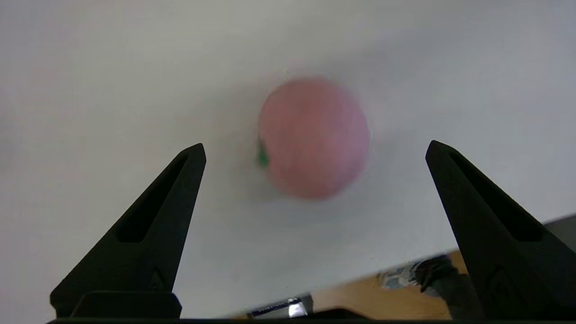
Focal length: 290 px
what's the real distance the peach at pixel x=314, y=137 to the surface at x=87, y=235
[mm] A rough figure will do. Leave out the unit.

174

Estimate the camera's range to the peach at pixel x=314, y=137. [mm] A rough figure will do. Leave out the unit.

165

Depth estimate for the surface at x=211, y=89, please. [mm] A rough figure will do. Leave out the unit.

186

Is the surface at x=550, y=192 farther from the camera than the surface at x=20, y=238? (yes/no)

yes

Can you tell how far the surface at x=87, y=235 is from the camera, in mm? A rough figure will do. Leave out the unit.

204

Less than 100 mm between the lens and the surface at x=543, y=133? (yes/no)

no

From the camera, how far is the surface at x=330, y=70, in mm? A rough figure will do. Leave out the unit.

191

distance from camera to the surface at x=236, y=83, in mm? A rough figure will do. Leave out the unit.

187

